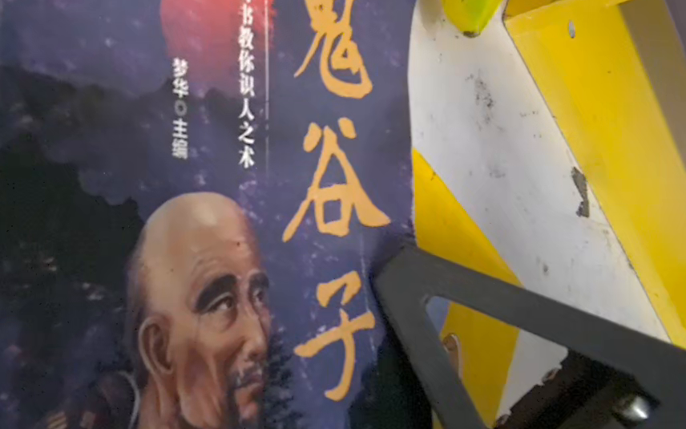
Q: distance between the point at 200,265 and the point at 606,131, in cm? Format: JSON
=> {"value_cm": 33.7}
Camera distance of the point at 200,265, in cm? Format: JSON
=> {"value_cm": 12.0}
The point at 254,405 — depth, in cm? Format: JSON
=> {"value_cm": 12.9}
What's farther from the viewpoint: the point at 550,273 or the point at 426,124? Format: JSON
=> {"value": "point at 550,273"}
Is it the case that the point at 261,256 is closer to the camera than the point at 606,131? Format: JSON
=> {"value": true}
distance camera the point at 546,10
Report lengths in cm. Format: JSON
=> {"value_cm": 32.9}
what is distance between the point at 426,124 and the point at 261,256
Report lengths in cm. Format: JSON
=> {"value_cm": 14.5}
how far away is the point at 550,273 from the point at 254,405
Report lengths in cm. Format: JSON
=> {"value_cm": 25.5}
